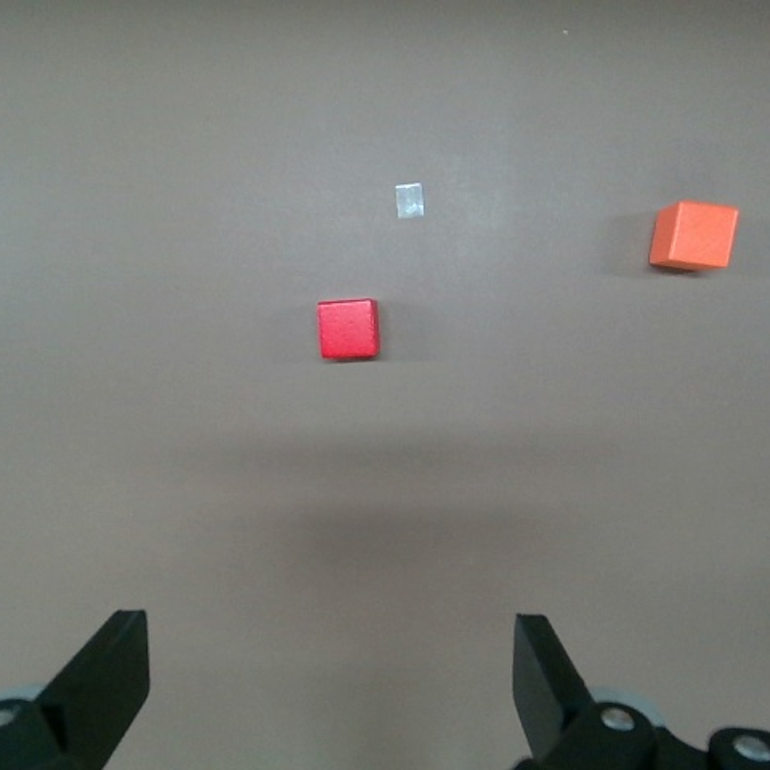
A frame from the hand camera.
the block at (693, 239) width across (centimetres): 6
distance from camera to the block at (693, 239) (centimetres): 50
